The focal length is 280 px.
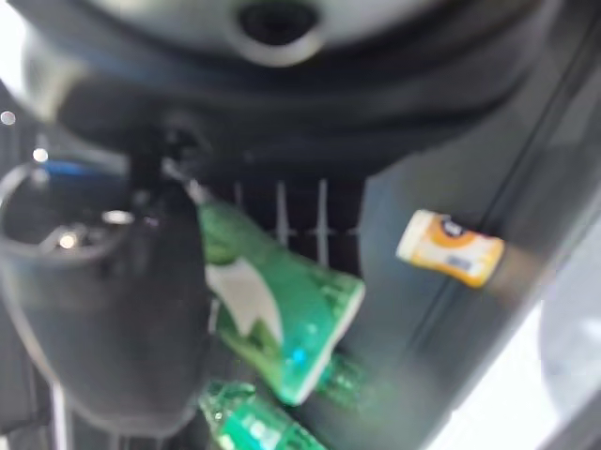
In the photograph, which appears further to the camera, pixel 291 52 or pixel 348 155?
pixel 348 155

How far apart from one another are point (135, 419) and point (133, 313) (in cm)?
3.4

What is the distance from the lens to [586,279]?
154mm

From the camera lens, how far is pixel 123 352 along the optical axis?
0.060 metres

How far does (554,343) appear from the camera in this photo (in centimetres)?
16.5

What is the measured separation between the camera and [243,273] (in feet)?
0.305

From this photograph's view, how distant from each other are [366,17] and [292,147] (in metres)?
0.026

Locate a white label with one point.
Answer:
(246,292)

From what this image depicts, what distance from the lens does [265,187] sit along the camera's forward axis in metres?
0.106

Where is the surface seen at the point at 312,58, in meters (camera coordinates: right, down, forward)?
(0.002, -0.027, 0.043)

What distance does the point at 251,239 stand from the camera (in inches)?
3.82

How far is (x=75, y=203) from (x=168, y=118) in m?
0.026

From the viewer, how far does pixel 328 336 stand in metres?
0.094

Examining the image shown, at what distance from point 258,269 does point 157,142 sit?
5.1cm

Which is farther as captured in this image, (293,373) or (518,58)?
(293,373)

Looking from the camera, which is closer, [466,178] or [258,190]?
[258,190]

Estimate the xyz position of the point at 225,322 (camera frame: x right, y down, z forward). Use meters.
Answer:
(-0.024, 0.028, 0.092)

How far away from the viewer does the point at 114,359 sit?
61 millimetres
